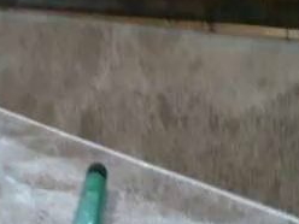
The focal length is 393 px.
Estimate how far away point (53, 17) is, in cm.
51.6
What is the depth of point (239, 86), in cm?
37.0
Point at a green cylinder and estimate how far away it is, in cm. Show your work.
Location: (88, 211)
Edge pixels: (74, 209), (104, 216)
Size in pixels = √((104 - 74)² + (216 - 209)²) = 31 px
True size ≈ 2.9 cm
Depth = focal length × true size / size in pixels = 393 × 2.9 / 31 = 36.8 cm
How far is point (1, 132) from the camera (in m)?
0.579
